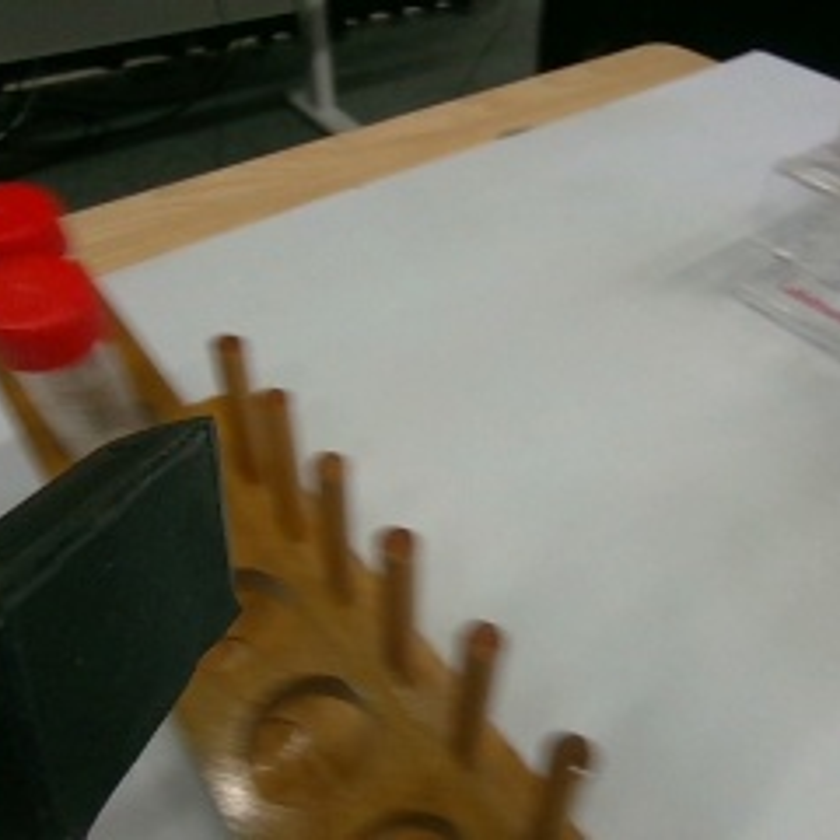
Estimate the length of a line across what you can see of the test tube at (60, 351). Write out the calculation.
True size ≈ 1.9 cm
Edges: (17, 380), (108, 320)
Apparent size = √((108 - 17)² + (380 - 320)²) = 109 px
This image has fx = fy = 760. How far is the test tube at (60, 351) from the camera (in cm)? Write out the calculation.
Depth = focal length · true size / apparent size = 760 · 1.9 / 109 = 13.2 cm
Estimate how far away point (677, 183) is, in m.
0.462
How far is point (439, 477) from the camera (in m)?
0.284
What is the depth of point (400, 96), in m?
1.954
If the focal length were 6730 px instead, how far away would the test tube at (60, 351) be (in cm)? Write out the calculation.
Depth = focal length · true size / apparent size = 6730 · 1.9 / 109 = 117.3 cm
